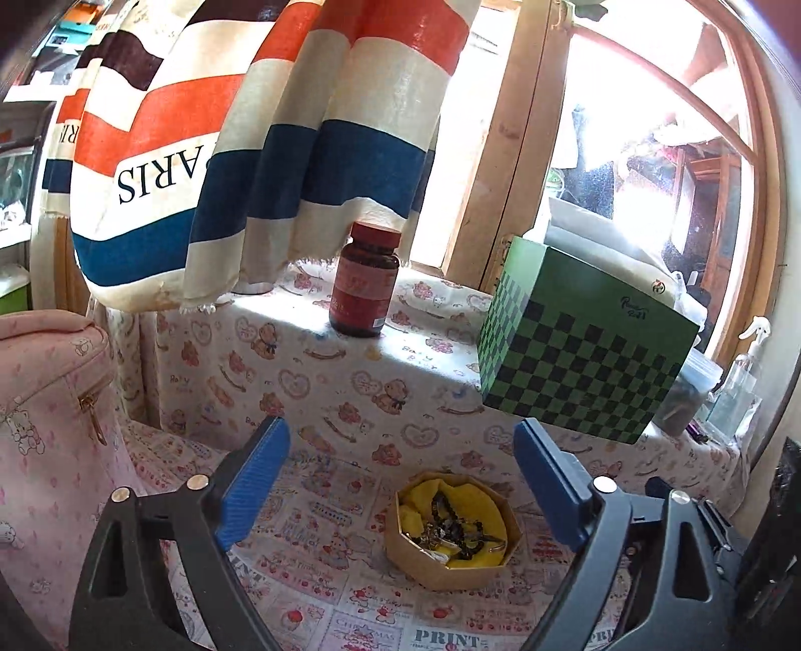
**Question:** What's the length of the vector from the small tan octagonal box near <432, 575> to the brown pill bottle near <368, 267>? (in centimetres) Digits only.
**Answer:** 26.4

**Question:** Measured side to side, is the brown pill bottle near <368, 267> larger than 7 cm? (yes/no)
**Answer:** no

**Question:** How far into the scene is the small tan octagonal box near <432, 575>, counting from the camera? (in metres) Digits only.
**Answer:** 0.187

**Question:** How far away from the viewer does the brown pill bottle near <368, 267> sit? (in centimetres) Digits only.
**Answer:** 26.2

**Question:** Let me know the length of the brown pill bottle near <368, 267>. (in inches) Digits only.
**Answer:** 4.1

